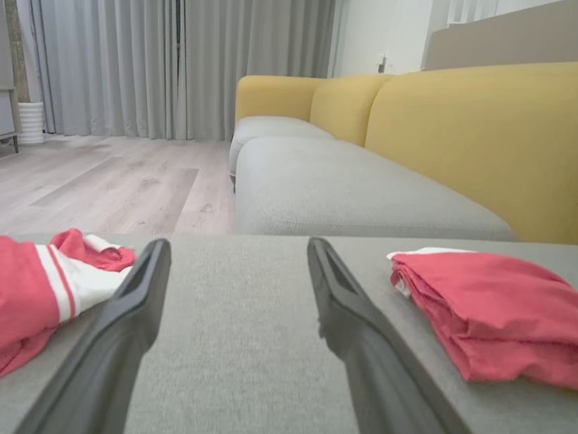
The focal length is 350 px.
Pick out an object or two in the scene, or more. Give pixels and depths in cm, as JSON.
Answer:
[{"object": "garment", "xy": [511, 315], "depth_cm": 26.5}]

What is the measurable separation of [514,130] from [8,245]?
3.276ft

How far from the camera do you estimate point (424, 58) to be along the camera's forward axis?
1.908m

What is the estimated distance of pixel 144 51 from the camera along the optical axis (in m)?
3.336

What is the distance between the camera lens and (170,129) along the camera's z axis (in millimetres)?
3636

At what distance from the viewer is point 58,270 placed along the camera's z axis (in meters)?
0.246

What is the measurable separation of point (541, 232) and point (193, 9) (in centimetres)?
358.7

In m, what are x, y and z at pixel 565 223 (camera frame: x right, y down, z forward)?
(0.549, 0.014, 0.754)

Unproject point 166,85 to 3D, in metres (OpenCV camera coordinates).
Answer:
(-1.283, -1.390, 3.483)

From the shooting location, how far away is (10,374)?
210 millimetres

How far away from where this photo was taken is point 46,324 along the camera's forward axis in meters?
0.225

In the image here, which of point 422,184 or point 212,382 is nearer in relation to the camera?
point 212,382

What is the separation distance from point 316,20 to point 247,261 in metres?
3.771

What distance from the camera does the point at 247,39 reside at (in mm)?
3490

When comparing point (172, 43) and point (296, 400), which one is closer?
point (296, 400)

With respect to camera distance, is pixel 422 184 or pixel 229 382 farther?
pixel 422 184

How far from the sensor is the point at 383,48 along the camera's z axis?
237.9 centimetres

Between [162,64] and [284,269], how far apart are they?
366.1cm
